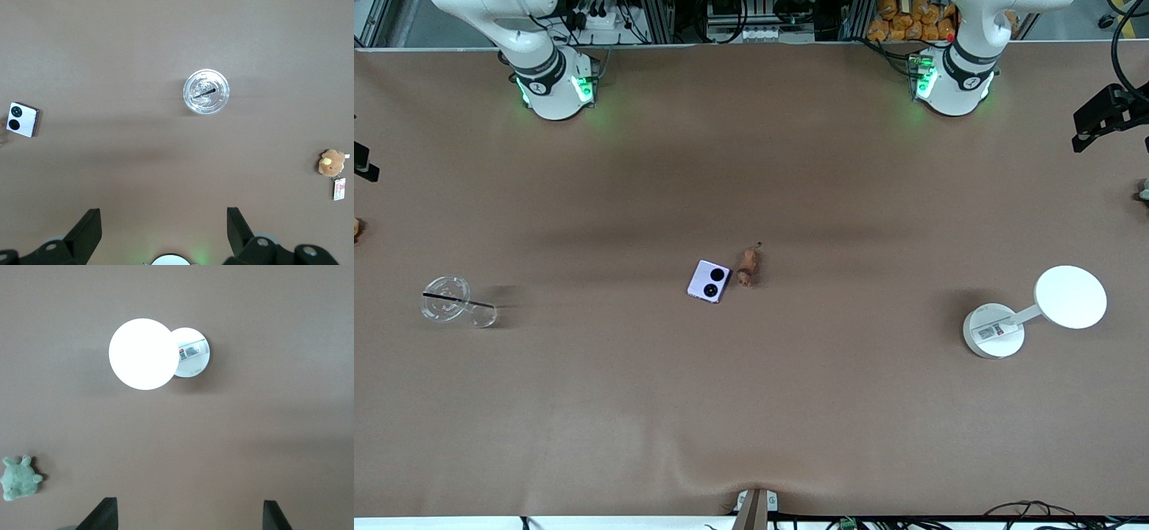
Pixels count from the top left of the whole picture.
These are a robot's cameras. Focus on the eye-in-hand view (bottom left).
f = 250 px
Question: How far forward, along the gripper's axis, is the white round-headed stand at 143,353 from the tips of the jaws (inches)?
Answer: About 10 inches.

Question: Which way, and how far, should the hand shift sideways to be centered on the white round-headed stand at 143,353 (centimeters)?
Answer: About 10 centimeters left.

